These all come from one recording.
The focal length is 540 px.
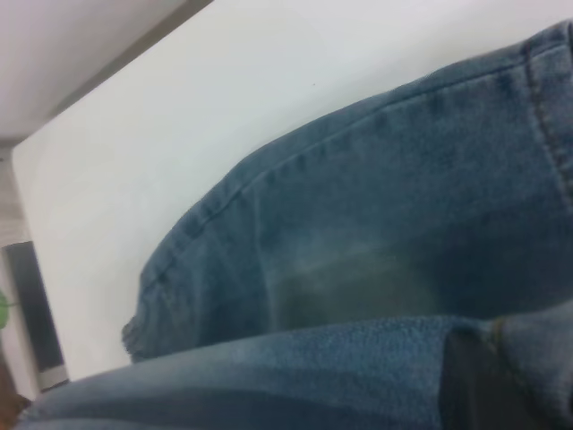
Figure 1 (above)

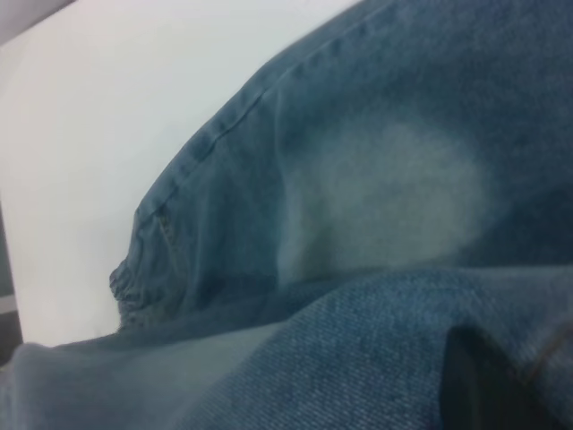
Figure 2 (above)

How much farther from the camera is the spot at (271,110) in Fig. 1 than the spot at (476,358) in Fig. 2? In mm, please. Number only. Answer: 247
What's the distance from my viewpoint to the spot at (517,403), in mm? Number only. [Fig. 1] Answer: 93
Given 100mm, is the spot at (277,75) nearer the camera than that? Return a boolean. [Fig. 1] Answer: false
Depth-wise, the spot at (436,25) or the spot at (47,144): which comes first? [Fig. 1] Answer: spot at (436,25)
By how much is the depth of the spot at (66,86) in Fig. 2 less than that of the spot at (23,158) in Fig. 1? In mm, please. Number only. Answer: 122
